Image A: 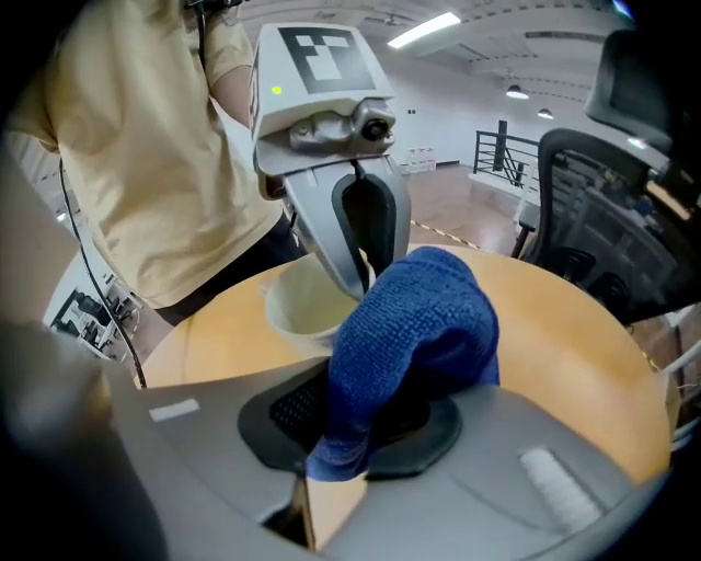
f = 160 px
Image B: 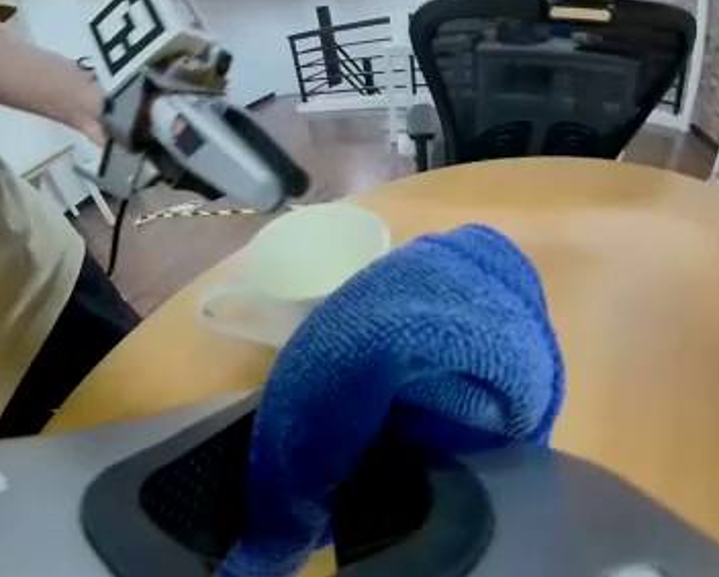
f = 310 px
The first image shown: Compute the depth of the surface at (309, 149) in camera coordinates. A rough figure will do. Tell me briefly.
Roughly 85 mm.
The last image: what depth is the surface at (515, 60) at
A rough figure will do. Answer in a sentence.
That's 437 mm.
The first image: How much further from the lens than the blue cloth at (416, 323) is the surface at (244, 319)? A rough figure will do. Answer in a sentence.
It's 186 mm farther away.
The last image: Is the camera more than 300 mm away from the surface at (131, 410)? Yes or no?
No
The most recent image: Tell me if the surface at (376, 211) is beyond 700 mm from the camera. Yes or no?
No
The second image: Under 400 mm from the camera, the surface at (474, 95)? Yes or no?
No
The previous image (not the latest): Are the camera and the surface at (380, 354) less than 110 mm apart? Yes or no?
Yes
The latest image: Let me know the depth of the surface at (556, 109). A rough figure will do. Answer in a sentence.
That's 526 mm.
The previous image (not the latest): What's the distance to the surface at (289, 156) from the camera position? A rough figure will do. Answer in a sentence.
The surface at (289, 156) sits about 83 mm away.
